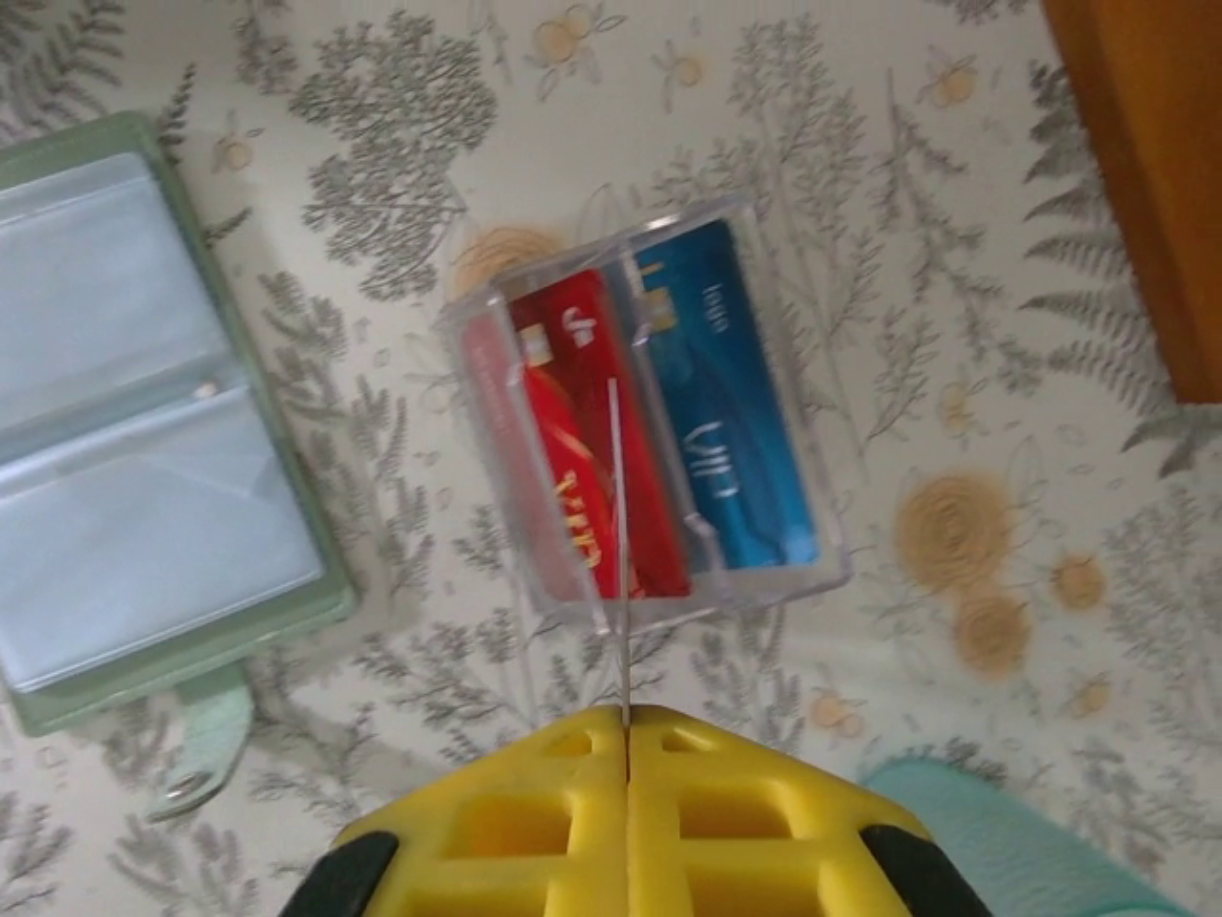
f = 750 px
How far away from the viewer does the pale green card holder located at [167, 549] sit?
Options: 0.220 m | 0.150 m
0.220 m
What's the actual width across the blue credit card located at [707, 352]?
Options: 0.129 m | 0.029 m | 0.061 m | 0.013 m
0.029 m
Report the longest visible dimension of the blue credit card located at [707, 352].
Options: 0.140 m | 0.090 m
0.090 m
